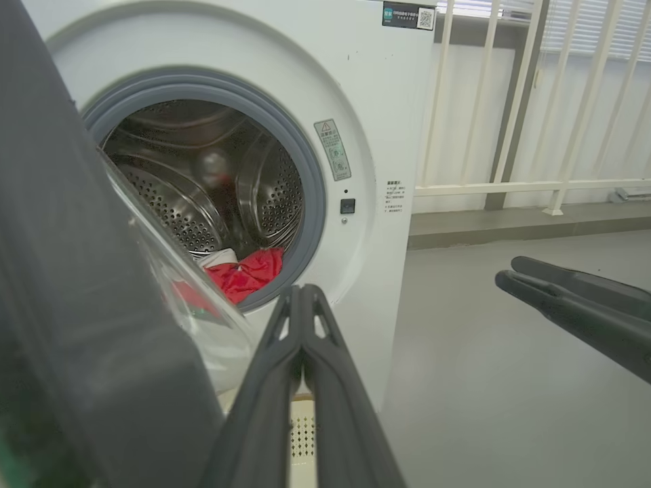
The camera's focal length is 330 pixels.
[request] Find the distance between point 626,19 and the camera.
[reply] Depth: 1.36 m.
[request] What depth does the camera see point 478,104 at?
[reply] It's 1.39 m away.
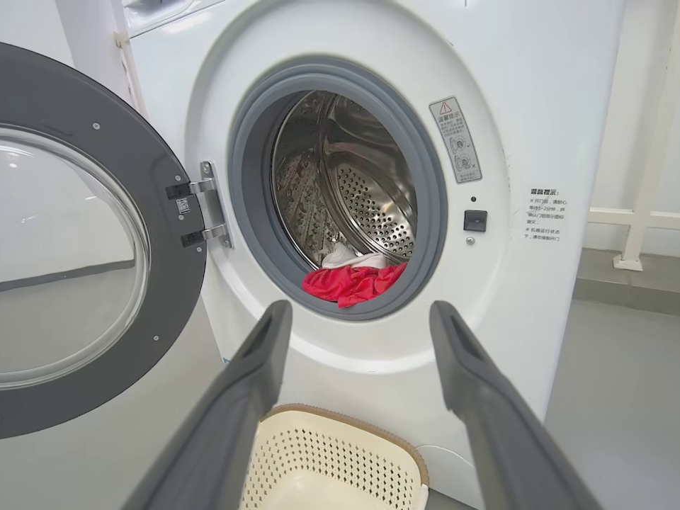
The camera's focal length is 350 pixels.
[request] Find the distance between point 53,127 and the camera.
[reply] Depth: 0.40 m.
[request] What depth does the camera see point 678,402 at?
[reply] It's 0.64 m away.
